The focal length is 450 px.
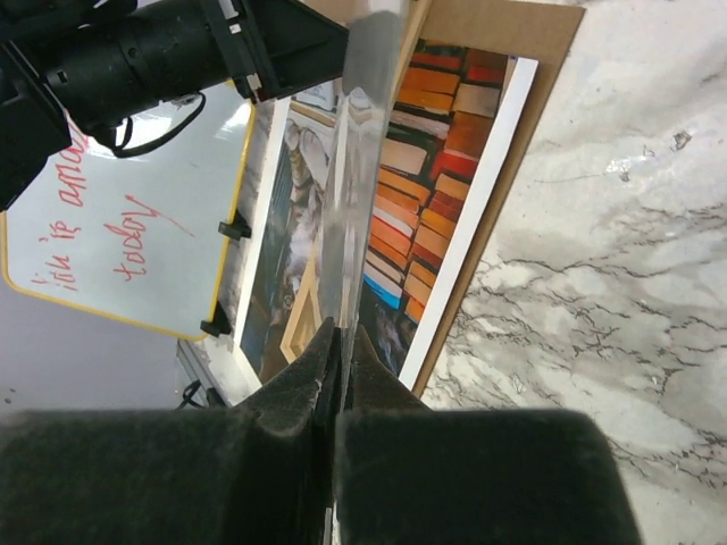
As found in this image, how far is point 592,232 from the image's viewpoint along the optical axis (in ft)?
0.72

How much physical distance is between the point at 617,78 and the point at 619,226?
6.9cm

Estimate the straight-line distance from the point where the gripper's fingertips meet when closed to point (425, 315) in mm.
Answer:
165

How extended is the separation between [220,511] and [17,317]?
0.85 metres

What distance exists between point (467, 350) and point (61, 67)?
30.3 centimetres

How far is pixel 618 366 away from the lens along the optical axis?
21.0cm

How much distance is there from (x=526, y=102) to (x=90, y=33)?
0.26 m

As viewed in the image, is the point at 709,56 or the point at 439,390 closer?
the point at 709,56

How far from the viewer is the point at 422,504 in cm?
3.0

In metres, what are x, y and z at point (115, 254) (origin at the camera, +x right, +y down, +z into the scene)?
(-0.324, -0.027, 0.568)

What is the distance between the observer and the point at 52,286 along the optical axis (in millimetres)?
588

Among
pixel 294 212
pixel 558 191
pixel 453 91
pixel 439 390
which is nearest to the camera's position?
pixel 558 191

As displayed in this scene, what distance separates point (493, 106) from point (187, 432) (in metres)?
0.26

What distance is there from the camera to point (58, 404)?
30.41 inches

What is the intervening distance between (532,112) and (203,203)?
41.5cm

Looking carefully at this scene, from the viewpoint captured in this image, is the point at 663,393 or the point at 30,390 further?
the point at 30,390

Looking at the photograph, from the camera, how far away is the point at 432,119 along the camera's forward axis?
29.7 centimetres

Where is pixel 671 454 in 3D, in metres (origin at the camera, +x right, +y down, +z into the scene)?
(0.134, 0.079, 0.194)

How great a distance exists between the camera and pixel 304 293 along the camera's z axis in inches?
16.27

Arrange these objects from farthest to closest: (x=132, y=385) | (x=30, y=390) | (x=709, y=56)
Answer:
(x=132, y=385) → (x=30, y=390) → (x=709, y=56)

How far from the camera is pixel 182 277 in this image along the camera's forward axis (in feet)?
1.91

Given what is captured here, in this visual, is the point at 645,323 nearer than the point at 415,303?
Yes

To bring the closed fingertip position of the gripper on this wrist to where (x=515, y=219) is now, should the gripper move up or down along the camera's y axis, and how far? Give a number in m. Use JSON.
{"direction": "up", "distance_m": 0.051}

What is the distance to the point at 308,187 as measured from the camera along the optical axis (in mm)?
434

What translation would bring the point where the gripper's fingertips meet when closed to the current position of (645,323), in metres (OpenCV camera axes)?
(0.132, 0.002, 0.051)

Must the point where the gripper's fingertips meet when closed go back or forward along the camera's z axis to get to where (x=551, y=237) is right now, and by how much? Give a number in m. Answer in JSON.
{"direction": "forward", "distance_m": 0.087}

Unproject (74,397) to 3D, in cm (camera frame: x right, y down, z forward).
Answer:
(-52.1, 21.8, 78.4)
